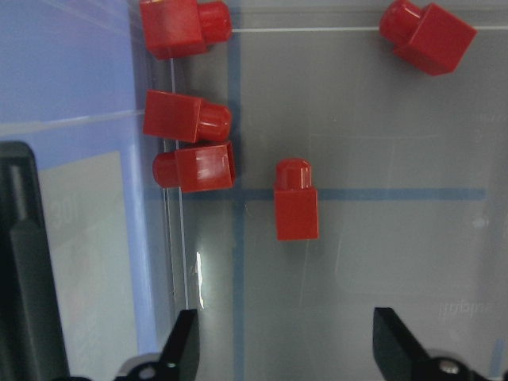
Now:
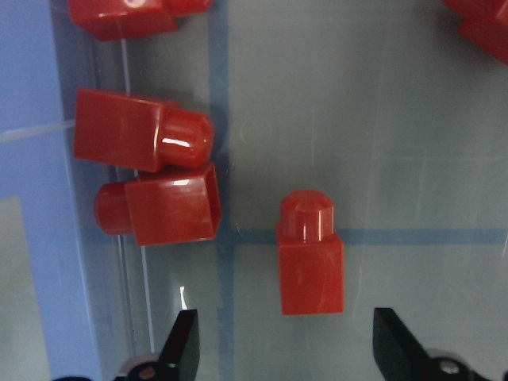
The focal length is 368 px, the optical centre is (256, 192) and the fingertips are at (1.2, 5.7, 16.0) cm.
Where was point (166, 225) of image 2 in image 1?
[201, 177]
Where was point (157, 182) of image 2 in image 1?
[195, 149]
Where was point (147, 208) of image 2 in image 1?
[188, 166]
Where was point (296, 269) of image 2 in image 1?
[286, 208]
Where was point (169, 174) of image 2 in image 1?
[203, 144]
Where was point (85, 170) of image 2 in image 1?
[147, 144]
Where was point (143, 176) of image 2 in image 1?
[185, 147]
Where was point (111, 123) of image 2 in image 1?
[167, 111]
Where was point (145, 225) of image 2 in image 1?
[187, 177]
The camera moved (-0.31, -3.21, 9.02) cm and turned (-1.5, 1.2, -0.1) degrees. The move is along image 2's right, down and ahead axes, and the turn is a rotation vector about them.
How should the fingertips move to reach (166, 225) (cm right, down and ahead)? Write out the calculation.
Same point in image 1: (201, 177)
Lens distortion: small
Corrected for the turn = (201, 177) rotated by (1.5, -1.2, 0.1) degrees = (193, 167)
Parallax in y = 167 - 225 = -58 px
Pixels from centre = 167 - 192 = -25 px
Depth = (focal length * move down - pixels from centre * move ahead) / parallax = (368 * (-3.21) - (-25) * 9.02) / (-58) = (-1181.28 - (-225.5)) / (-58) = -955.78 / (-58) = 16.5 cm
Right of the camera = (x - centre x) * depth / focal length = (166 - 256) * 16.5 / 368 = -4.0 cm
Down from the camera = (y - centre y) * depth / focal length = (225 - 192) * 16.5 / 368 = 1.5 cm
From the fingertips = (right, down, depth) - fingertips = (-4.0, 1.5, 16.5) - (1.2, 5.7, 16.0) = (-5.2, -4.2, 0.5) cm
Is that point where the fingertips would close? no
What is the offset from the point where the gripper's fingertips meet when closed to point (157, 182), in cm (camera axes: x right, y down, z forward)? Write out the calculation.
Same point in image 1: (195, 149)
Lens distortion: small
Corrected for the turn = (195, 149) rotated by (1.5, -1.2, 0.1) degrees = (187, 139)
Parallax in y = 139 - 182 = -43 px
Pixels from centre = 139 - 192 = -53 px
Depth = (focal length * move down - pixels from centre * move ahead) / parallax = (368 * (-3.21) - (-53) * 9.02) / (-43) = (-1181.28 - (-478.06)) / (-43) = -703.22 / (-43) = 16.4 cm
Right of the camera = (x - centre x) * depth / focal length = (157 - 256) * 16.4 / 368 = -4.4 cm
Down from the camera = (y - centre y) * depth / focal length = (182 - 192) * 16.4 / 368 = -0.4 cm
From the fingertips = (right, down, depth) - fingertips = (-4.4, -0.4, 16.4) - (1.2, 5.7, 16.0) = (-5.6, -6.1, 0.4) cm
Is that point where the fingertips would close? no
